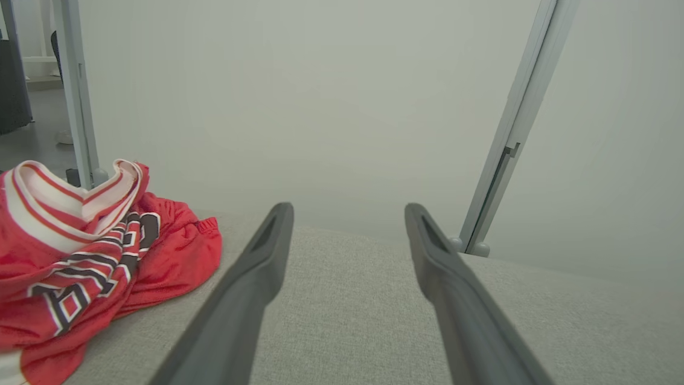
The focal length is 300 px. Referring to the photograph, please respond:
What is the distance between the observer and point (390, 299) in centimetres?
32.4

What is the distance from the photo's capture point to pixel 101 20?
2.184ft

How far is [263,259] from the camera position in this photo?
7.9 centimetres

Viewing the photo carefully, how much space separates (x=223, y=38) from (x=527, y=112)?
0.677m

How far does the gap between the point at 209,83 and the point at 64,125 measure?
5.320 ft

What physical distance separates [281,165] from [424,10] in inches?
18.13

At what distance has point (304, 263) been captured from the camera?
0.370 meters

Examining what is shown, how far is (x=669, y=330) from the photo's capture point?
0.332 metres

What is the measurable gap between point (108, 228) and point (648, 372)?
539mm

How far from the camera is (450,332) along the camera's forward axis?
0.068m

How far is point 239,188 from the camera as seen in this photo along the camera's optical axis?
30.54 inches

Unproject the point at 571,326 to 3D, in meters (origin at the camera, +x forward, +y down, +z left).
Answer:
(0.317, 0.156, -0.265)

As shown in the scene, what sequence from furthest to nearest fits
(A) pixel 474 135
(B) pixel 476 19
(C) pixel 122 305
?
(A) pixel 474 135, (B) pixel 476 19, (C) pixel 122 305

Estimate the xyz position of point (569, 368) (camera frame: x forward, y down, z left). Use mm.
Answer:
(263, 171, -220)

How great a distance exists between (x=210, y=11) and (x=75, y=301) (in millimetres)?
622

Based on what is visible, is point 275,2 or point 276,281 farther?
point 275,2

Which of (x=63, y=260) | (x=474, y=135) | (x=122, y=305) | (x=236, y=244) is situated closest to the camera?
(x=63, y=260)

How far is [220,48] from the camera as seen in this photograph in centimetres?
65.0

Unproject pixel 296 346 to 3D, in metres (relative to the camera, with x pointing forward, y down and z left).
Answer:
(0.258, 0.135, 0.040)

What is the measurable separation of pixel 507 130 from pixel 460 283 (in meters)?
0.672

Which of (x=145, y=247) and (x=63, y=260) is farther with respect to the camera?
(x=145, y=247)

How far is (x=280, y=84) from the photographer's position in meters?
0.662

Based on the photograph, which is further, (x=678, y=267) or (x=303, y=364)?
(x=678, y=267)
